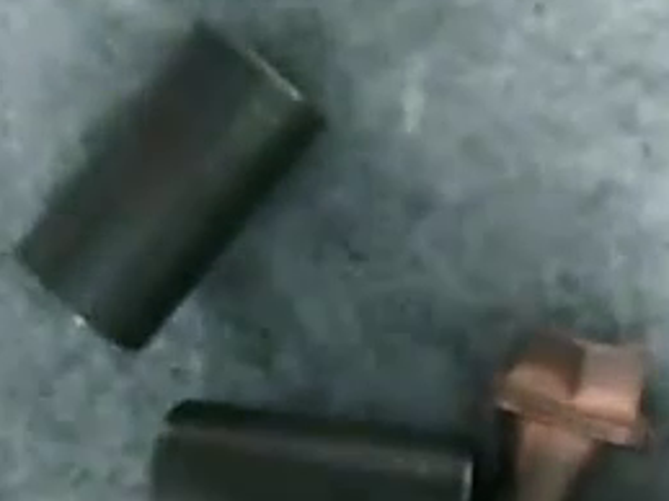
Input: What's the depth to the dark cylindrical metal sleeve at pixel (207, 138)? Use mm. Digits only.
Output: 118
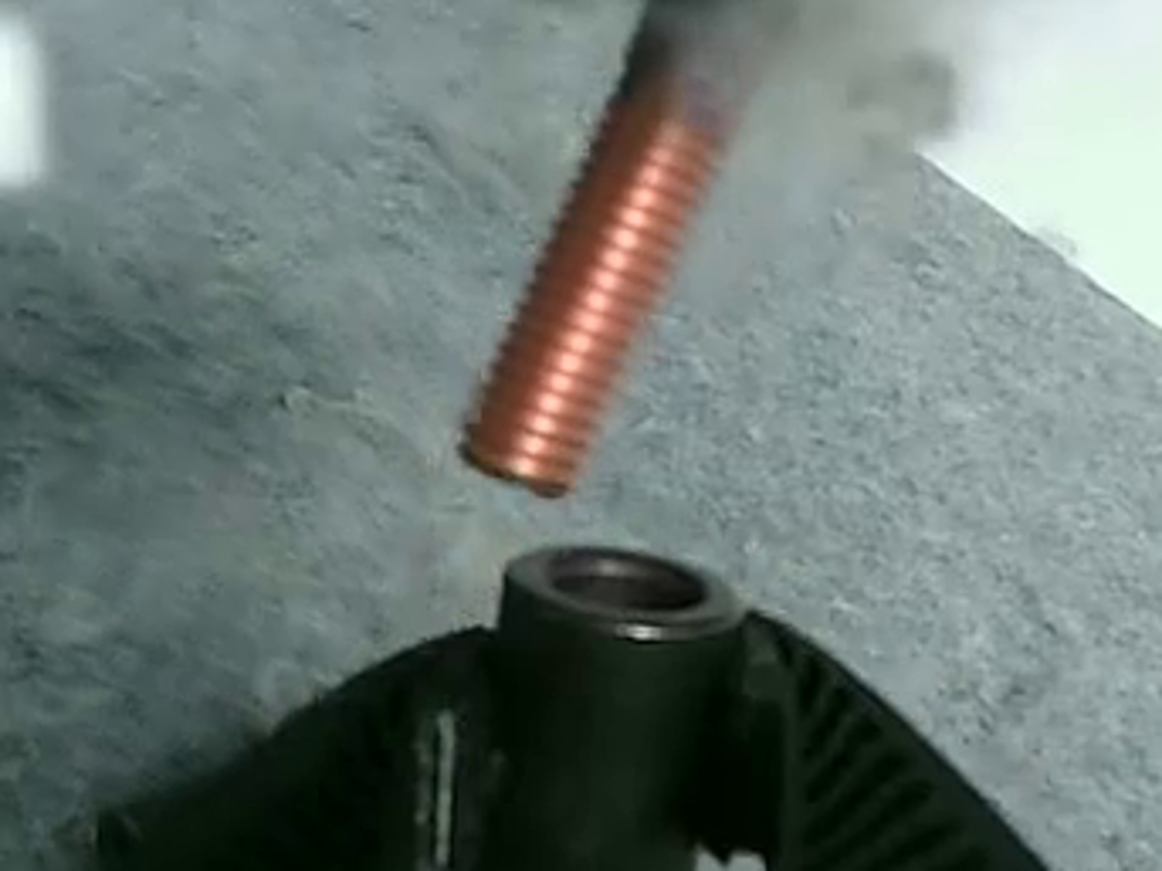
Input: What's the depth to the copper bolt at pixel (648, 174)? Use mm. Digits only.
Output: 108
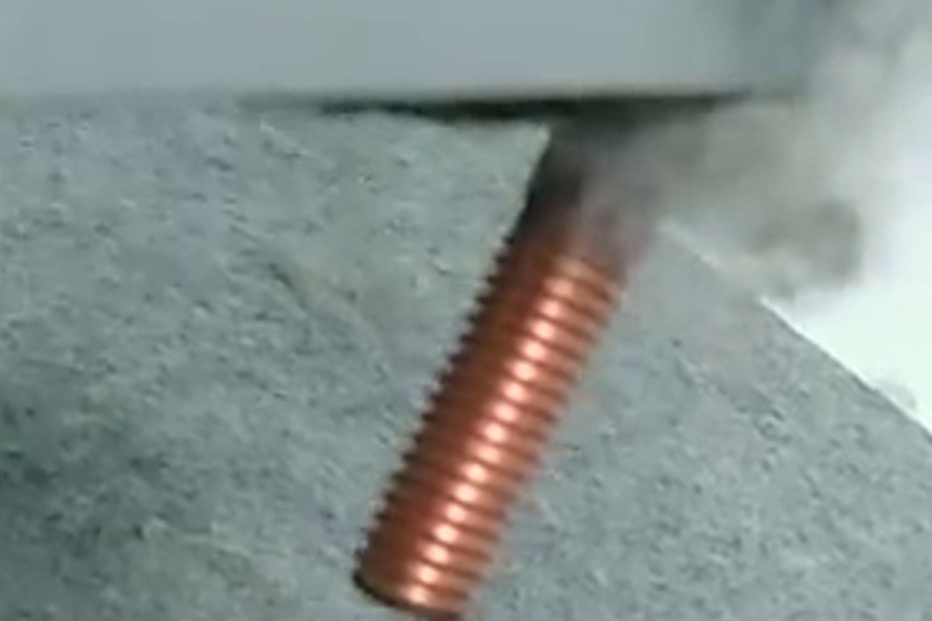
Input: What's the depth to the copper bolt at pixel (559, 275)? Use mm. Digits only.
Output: 110
